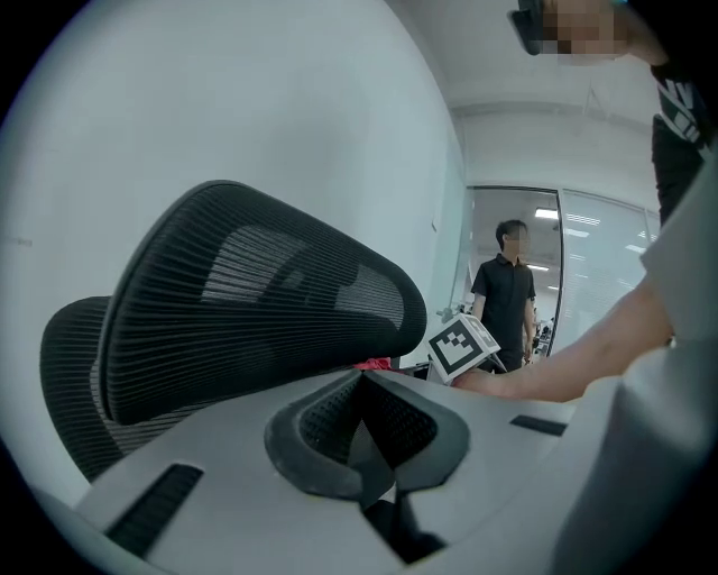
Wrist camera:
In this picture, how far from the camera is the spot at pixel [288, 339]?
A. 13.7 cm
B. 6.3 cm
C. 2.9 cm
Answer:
A
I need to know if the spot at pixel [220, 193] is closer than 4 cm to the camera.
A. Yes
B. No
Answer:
B
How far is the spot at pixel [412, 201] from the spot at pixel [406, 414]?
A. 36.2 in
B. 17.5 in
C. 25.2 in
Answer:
C
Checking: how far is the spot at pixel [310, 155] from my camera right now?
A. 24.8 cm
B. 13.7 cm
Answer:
A
